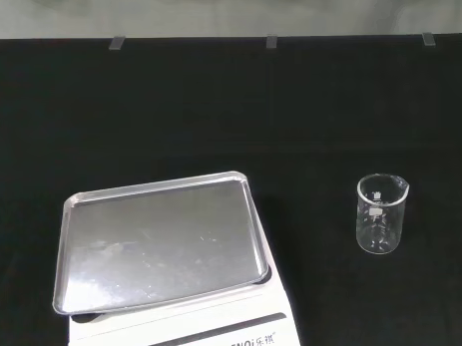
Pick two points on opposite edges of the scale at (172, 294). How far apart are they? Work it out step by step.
True size ≈ 18.4 cm
Opposite edges: (69, 316), (282, 286)
Size in the image = sqrt((282 - 69)^2 + (316 - 286)^2) = 215 px
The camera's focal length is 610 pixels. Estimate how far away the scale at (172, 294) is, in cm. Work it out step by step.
Depth = focal length * true size / size in the image = 610 * 18.4 / 215 = 52.2 cm
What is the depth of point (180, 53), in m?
1.015
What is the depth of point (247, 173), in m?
0.778
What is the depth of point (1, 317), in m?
0.604
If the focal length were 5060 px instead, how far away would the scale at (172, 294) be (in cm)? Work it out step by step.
Depth = focal length * true size / size in the image = 5060 * 18.4 / 215 = 433.0 cm
